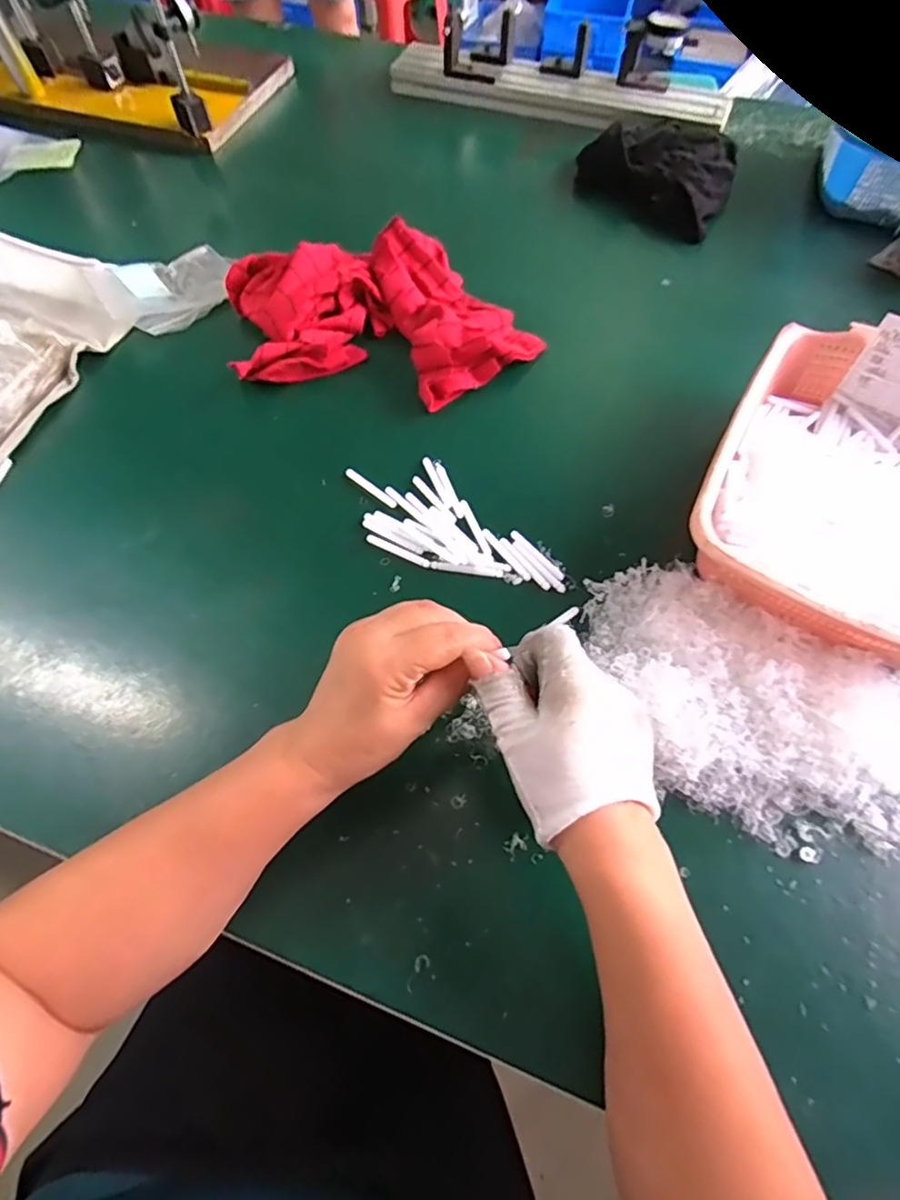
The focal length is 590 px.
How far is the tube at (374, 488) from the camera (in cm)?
52.1
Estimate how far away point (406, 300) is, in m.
0.568
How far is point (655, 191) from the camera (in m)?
0.713
